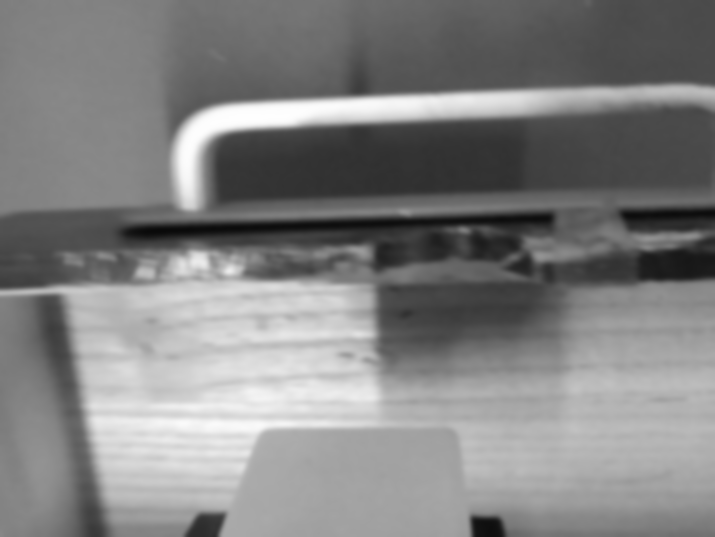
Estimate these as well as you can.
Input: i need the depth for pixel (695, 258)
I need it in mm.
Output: approx. 173 millimeters
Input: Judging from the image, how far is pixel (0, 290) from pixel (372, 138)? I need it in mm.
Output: approx. 201 millimeters
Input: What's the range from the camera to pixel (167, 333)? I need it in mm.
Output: approx. 269 millimeters
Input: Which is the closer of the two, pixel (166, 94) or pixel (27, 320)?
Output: pixel (27, 320)
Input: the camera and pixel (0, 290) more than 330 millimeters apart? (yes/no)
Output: no
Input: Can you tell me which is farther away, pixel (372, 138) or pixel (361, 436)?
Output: pixel (372, 138)
